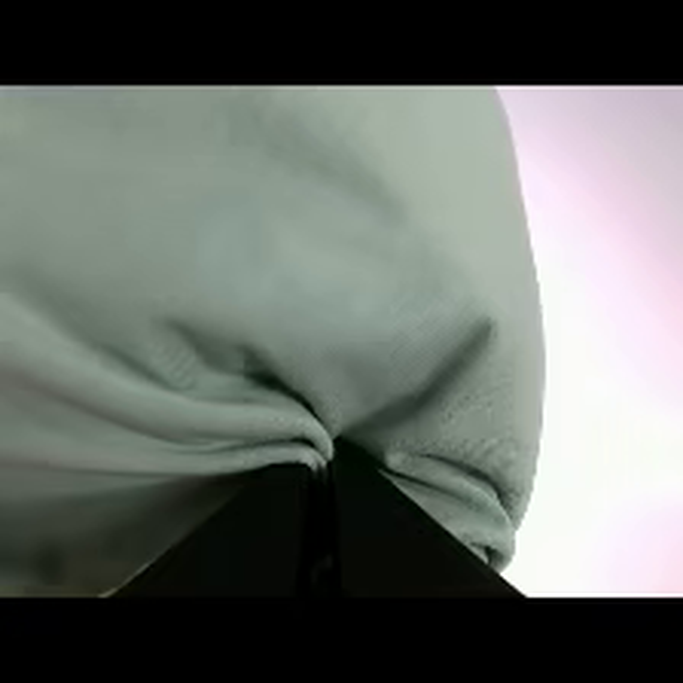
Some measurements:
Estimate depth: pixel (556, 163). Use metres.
0.212 m, roughly.
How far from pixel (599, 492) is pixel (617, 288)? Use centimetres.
Just about 5.7 cm.
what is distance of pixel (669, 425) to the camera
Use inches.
About 7.9 in.
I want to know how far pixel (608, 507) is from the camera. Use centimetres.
I'd estimate 19.7 cm.
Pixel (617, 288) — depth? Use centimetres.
Roughly 20.6 cm.
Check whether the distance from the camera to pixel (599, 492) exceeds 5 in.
Yep.
